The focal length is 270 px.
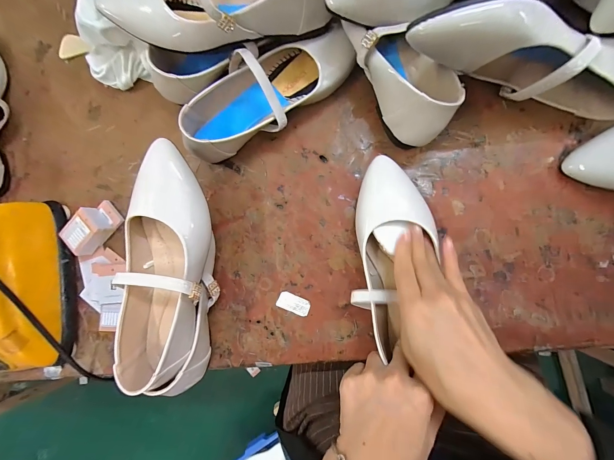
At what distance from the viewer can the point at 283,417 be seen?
39.2cm

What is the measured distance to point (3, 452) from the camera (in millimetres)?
1216

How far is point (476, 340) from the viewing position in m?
0.206

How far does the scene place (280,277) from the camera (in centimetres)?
33.7

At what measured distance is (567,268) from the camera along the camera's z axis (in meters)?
0.296

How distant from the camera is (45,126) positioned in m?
0.398

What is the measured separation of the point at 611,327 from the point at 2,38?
870 millimetres

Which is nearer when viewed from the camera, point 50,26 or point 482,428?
point 482,428

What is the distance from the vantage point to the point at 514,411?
0.188 m

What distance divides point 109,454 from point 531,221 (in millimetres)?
1940

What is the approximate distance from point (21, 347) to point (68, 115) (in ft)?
1.016

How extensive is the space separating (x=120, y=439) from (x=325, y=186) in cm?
175.2

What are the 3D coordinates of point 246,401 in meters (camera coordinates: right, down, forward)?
(-0.337, 0.956, 1.525)

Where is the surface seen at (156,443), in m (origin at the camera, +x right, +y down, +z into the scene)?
(-0.766, 1.085, 1.390)

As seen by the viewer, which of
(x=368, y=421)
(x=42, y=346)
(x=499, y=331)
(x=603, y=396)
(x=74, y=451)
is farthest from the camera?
(x=74, y=451)

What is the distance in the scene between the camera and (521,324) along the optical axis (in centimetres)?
29.1

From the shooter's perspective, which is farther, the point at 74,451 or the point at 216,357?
the point at 74,451

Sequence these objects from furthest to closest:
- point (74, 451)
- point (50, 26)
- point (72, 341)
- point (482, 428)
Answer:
point (74, 451) > point (50, 26) > point (72, 341) > point (482, 428)

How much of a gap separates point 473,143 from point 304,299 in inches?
10.54

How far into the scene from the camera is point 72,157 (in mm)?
390

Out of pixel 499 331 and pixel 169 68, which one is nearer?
pixel 499 331

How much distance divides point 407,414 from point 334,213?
8.08 inches

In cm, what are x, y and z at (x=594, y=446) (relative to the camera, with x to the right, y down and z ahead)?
(18.9, 14.3, 18.0)
